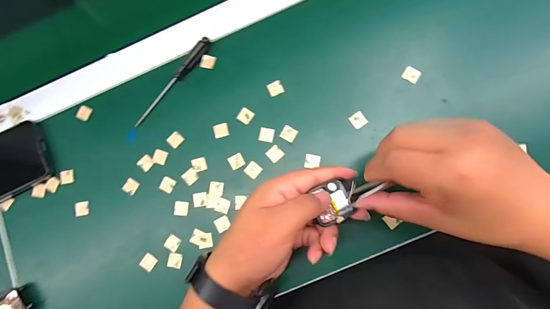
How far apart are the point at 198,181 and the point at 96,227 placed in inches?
5.38

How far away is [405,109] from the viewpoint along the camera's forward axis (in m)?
0.317

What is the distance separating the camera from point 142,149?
0.346m

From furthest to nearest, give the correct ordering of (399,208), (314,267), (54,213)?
(54,213)
(314,267)
(399,208)

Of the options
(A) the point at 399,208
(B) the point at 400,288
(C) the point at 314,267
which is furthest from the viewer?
(C) the point at 314,267

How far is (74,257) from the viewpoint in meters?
0.341

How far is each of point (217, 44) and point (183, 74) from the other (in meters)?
0.055

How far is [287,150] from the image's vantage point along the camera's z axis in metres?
0.329

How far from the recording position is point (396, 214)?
0.766ft

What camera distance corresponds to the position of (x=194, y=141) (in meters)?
0.341

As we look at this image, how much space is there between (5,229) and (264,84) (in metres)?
0.360

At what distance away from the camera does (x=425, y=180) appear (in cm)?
19.6

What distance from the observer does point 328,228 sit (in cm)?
26.6

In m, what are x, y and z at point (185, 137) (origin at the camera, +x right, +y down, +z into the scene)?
(-0.106, -0.020, 0.343)

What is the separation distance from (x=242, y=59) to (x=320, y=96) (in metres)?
0.102

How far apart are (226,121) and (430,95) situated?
23.1 cm

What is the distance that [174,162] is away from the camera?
0.340m

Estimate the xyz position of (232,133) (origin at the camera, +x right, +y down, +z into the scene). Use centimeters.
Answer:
(-4.9, -2.4, 33.8)

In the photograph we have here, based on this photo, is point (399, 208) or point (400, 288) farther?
point (400, 288)

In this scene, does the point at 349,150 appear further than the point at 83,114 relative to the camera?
No

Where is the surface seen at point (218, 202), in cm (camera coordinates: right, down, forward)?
(-6.4, 5.5, 32.8)

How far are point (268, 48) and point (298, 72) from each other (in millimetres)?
46

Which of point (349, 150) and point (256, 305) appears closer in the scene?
point (256, 305)
